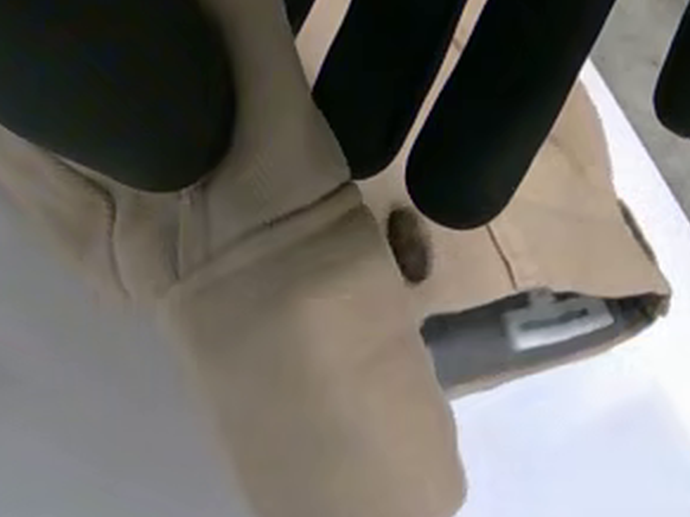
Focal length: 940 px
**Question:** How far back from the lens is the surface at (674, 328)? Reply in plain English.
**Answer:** 51.5 centimeters, roughly.

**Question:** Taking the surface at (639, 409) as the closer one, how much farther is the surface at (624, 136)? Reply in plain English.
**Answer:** Just about 16.3 centimeters.

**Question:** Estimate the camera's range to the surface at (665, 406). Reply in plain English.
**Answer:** Close to 46.3 centimeters.

